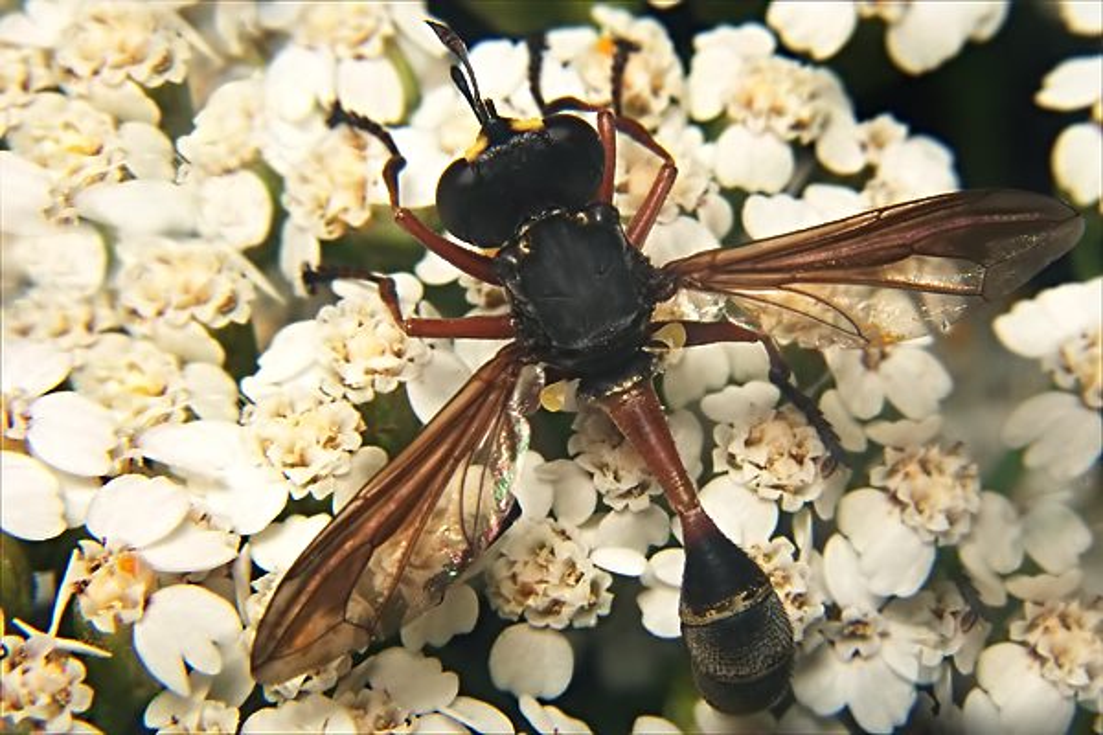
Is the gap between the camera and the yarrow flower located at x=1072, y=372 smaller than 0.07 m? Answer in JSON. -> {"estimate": true}
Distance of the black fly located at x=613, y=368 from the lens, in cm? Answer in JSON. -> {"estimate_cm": 5}
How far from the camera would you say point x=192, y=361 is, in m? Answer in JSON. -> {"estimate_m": 0.05}
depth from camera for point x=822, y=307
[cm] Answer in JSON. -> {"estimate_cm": 5}
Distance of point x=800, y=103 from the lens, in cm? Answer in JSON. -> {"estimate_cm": 5}
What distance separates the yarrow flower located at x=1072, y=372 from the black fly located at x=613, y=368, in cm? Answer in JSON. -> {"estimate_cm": 1}
